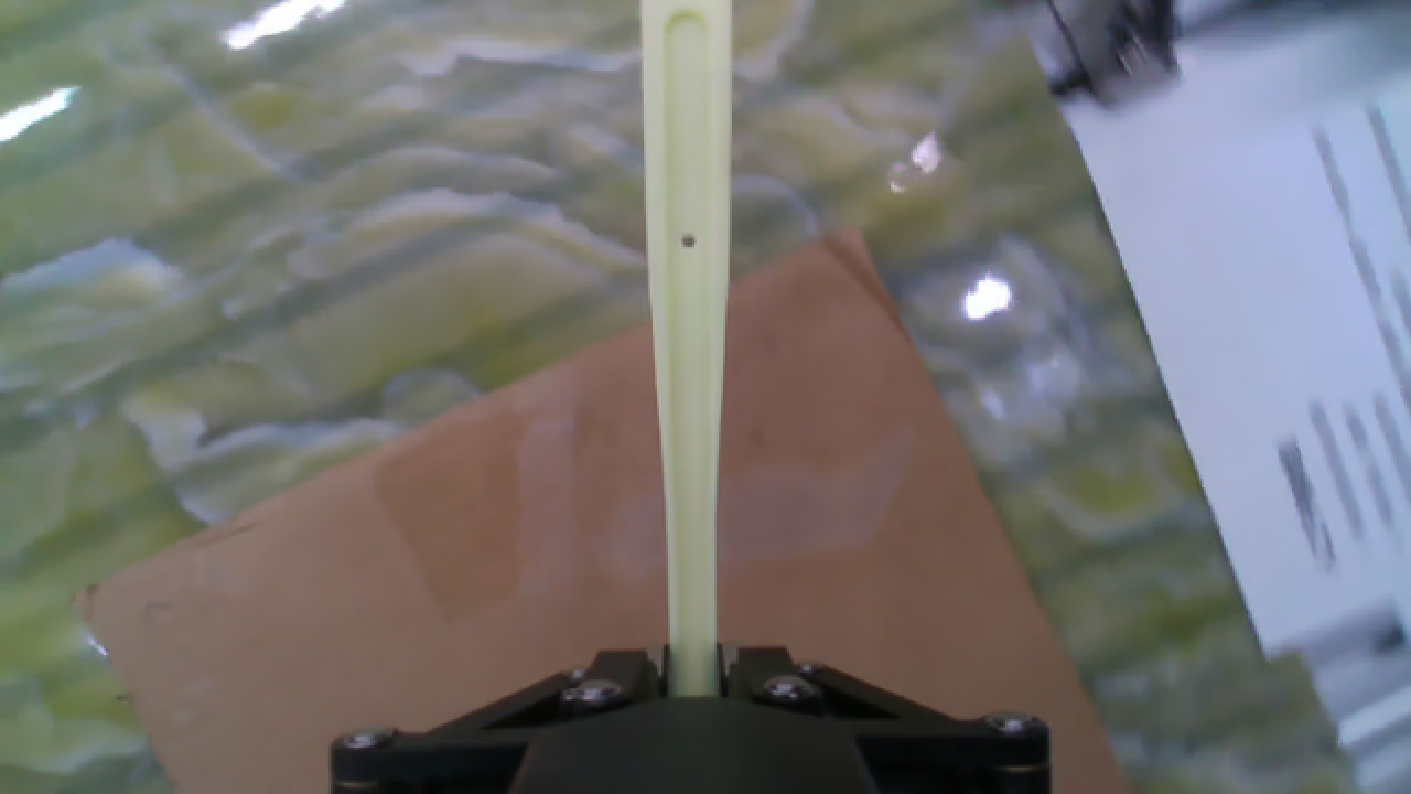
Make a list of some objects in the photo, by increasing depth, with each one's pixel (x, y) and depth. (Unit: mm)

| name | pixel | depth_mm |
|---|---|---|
| brown cardboard sheet | [490, 550] | 336 |
| white printed paper | [1268, 272] | 355 |

